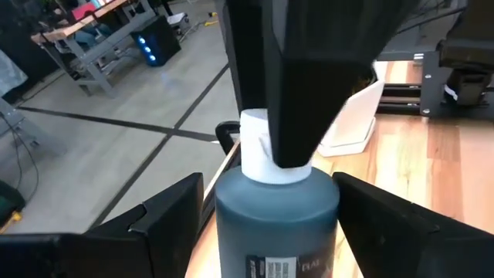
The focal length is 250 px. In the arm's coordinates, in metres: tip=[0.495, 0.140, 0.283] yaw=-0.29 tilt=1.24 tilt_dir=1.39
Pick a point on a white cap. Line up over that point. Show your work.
White cap: at (261, 170)
Going straight down, the gripper lands at: (271, 185)
Gap right in the picture ≈ 0.001 m
Gap up in the picture ≈ -0.010 m (as if seen from straight overhead; perspective puts the point's pixel above the landing spot)
Picture right, in the arm's axes = (cos(yaw), sin(yaw)) = (cos(-0.29), sin(-0.29)) = (0.958, -0.286)
Picture up, in the arm's axes = (-sin(yaw), cos(yaw)) = (0.286, 0.958)
Move = gap right × picture right + gap up × picture up = 0.001 × (0.958, -0.286) + (-0.010) × (0.286, 0.958) = (-0.002, -0.010) m
New position = tip + move = (0.495, 0.140) + (-0.002, -0.010) = (0.493, 0.130) m
Length of the move = √((-0.002)² + (-0.010)²) = 0.010 m
Already lined up (within 0.02 m)? 0.010 < 0.02, so yes
